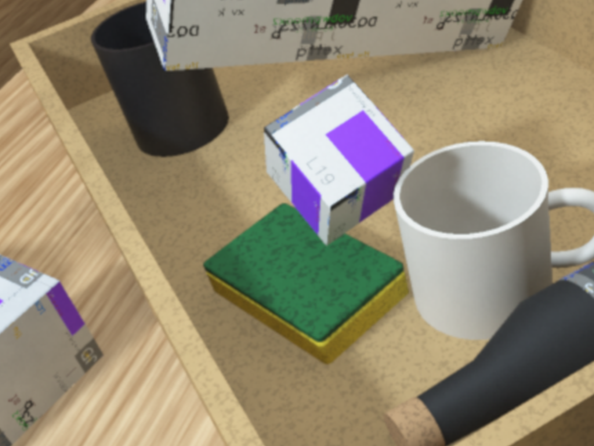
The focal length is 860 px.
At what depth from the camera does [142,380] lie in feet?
1.757

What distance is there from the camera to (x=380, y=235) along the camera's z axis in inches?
22.91

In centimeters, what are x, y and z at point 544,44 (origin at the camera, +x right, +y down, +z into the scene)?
(20.9, -15.0, 71.5)

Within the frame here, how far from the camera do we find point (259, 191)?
0.654m

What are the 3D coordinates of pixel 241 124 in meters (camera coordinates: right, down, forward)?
(-0.047, -0.082, 0.733)

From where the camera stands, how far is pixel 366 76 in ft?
2.445

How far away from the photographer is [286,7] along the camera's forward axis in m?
0.623

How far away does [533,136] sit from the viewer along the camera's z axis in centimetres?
62.6

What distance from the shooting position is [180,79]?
2.236 feet

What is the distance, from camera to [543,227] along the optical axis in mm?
460
